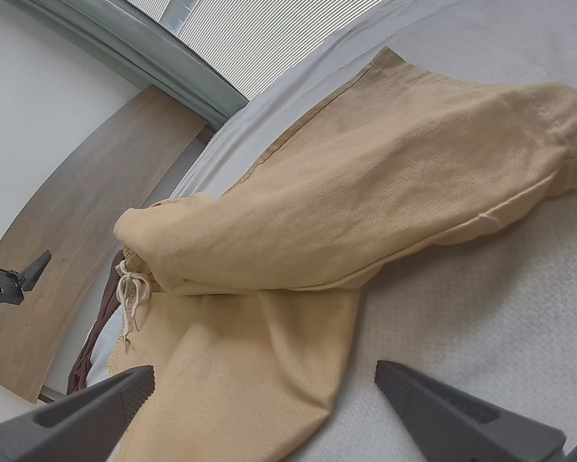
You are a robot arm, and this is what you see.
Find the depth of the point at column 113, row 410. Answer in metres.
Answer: 0.051m
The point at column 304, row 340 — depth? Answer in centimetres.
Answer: 10.2cm
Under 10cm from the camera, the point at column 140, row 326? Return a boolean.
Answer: False
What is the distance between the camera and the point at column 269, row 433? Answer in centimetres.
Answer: 8.1cm
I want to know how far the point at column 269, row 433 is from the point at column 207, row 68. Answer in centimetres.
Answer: 133.7cm
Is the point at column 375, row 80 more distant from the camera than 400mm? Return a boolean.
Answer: False
